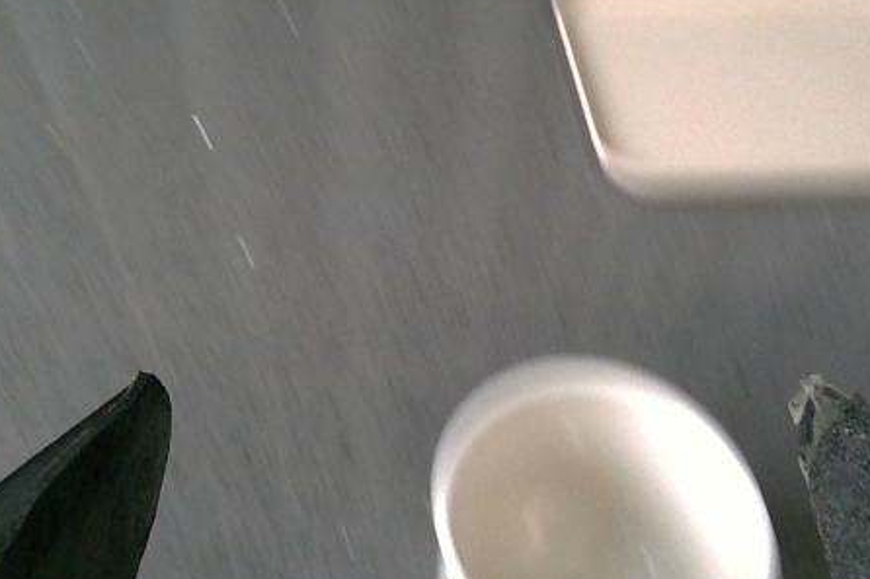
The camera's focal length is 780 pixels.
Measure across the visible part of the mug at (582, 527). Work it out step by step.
True size ≈ 9.4 cm
Edges: (434, 527), (771, 527)
Apparent size = 771 − 434 = 337 px
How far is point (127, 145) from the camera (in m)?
0.449
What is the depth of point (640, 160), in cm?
43.6
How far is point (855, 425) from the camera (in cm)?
8.9
